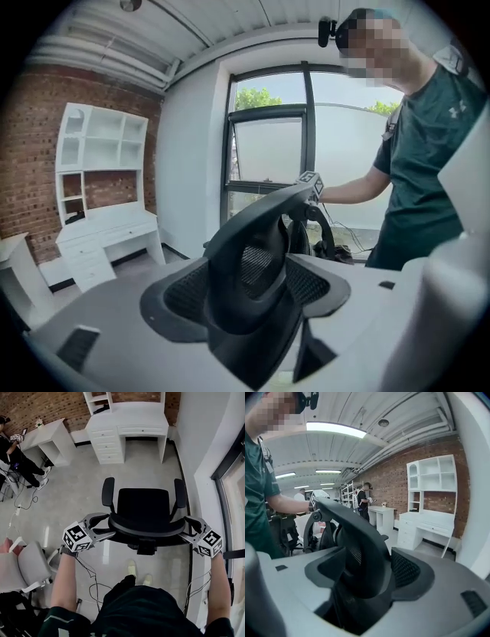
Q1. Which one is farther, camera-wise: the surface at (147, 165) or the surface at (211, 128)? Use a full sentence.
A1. When the surface at (147, 165) and the surface at (211, 128) are compared by camera distance, the farther is the surface at (147, 165).

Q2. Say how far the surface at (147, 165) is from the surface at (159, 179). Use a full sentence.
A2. The real-world distance between the surface at (147, 165) and the surface at (159, 179) is approximately 0.28 m.

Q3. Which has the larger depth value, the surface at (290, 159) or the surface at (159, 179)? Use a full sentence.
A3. Of the surface at (290, 159) and the surface at (159, 179), the one with the larger depth is the surface at (159, 179).

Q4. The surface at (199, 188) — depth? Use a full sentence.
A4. In camera coordinates, the surface at (199, 188) has a depth of 1.15 m.

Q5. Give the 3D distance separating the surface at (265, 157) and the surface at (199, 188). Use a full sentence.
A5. Measured point to point, the surface at (265, 157) and the surface at (199, 188) are 0.81 m apart.

